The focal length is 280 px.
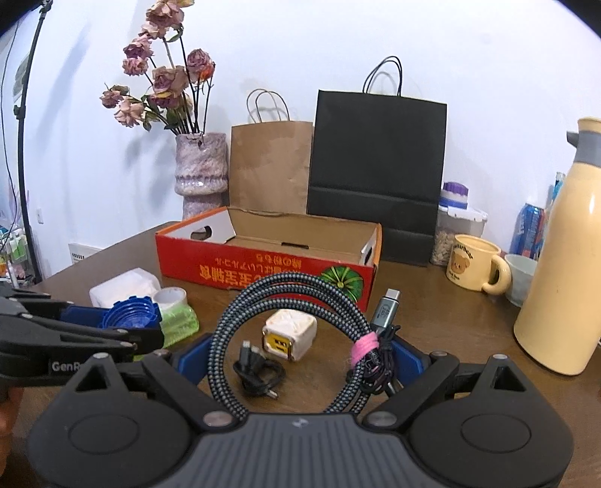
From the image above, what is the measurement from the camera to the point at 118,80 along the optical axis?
2.108 feet

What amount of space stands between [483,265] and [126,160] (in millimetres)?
1039

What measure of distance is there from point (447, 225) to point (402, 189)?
0.384 ft

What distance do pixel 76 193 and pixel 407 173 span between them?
1241 mm

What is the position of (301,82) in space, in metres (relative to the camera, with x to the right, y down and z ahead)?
(-0.001, -0.446, 0.548)

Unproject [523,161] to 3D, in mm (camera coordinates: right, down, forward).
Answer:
(531, -264, 471)

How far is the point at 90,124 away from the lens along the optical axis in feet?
2.406

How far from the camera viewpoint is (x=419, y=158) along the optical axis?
0.453 meters

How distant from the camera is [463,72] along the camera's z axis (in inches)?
17.14

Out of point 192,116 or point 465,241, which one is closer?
point 465,241

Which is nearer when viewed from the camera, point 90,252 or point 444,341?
point 444,341

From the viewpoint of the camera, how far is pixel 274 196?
0.596 m

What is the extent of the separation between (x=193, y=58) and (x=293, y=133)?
0.905ft

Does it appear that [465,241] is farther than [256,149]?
No

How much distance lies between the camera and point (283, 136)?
0.557 meters

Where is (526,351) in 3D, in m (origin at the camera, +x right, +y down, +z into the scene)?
(0.297, 0.106, 0.268)

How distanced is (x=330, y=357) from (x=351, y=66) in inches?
23.93

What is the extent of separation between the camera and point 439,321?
1.118 ft

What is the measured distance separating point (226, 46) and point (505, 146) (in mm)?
744

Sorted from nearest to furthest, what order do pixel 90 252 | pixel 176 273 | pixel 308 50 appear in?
pixel 176 273 < pixel 308 50 < pixel 90 252

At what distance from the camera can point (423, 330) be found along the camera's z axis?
1.060 ft

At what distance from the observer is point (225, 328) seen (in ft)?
0.413

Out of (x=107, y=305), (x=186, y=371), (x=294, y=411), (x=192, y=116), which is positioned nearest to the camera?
(x=186, y=371)
